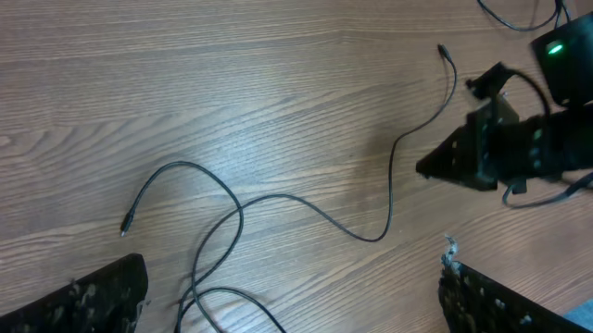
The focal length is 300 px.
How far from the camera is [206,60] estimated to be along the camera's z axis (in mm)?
443

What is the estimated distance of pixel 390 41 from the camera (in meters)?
0.547

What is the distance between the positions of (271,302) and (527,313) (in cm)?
43.5

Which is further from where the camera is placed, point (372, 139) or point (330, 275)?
point (372, 139)

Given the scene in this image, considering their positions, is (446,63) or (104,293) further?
(446,63)

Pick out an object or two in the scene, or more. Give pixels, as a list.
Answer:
- cables [277, 196]

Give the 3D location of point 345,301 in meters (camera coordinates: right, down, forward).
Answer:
(0.078, 0.219, 0.489)

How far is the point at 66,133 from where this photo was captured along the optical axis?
382mm

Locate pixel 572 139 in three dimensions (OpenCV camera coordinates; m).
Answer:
(0.234, -0.024, 0.254)

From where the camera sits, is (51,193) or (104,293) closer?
(104,293)

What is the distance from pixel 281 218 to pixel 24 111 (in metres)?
0.360

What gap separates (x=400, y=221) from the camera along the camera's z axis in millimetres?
532

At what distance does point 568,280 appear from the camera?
660mm

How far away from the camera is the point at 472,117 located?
31.1cm

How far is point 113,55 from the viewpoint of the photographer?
15.95 inches

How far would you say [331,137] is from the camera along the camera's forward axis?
49.9cm

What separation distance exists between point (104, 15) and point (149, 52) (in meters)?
0.073

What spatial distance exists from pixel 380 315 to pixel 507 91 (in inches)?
20.87
